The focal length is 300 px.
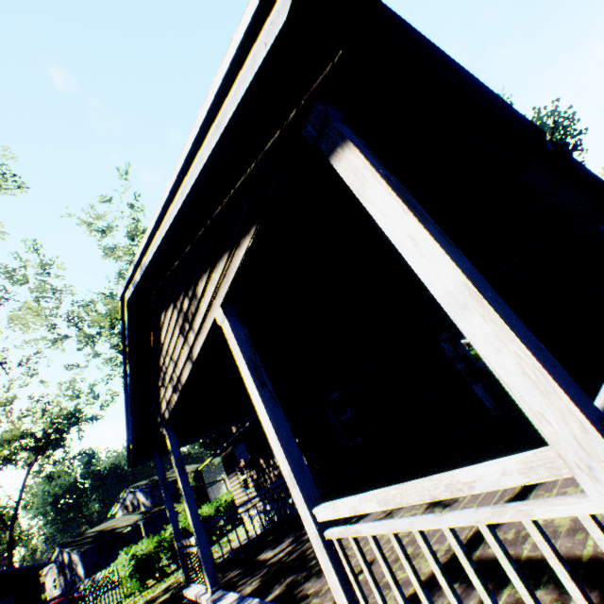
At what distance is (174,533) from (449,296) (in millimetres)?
9896

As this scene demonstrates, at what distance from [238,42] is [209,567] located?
27.1ft

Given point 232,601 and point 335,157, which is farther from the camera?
point 232,601

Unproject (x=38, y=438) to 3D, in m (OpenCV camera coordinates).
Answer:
(-37.89, 19.59, 43.38)

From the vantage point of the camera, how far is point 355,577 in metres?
2.62

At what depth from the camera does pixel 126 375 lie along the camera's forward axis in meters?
7.15

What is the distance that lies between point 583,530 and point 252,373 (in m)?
3.25

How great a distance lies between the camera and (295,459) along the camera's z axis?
312 cm

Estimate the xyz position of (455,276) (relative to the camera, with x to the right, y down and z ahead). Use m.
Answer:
(0.79, -0.13, 1.55)

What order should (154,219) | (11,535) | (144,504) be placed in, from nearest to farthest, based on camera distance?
(154,219) → (11,535) → (144,504)

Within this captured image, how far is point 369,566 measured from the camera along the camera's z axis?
8.13ft

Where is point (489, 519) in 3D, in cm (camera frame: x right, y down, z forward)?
(101, 117, 163)

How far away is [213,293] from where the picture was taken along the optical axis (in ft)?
12.9

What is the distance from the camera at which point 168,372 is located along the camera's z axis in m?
6.27

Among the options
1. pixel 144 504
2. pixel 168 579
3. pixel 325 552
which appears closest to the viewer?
pixel 325 552

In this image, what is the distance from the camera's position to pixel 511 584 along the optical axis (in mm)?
2377

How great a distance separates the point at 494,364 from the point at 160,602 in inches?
718

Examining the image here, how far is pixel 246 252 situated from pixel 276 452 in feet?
7.01

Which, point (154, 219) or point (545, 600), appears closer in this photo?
point (545, 600)

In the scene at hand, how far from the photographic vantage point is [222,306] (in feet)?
12.5

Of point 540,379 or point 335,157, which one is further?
point 335,157

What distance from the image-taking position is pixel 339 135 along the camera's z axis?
201cm

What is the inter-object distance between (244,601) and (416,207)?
6.16m
